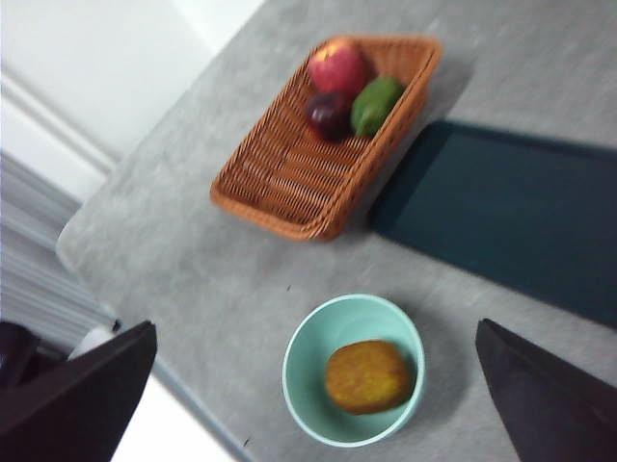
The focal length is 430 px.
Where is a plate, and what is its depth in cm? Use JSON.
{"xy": [509, 218], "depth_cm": 40.7}
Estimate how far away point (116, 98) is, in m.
1.37
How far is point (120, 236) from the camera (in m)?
0.67
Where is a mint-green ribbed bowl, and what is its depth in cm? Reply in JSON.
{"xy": [308, 371], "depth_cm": 38.6}
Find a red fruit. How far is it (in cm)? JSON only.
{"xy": [338, 66], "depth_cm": 53.1}
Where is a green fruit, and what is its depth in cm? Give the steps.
Location: (373, 105)
Edge pixels: (354, 134), (391, 76)
Span in the image = √((391 − 354)² + (134 − 76)²) = 69 px
True span ≈ 7.6 cm
Depth = focal length × true span / span in the image = 430 × 7.6 / 69 = 47.4 cm
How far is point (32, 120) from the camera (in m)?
1.25
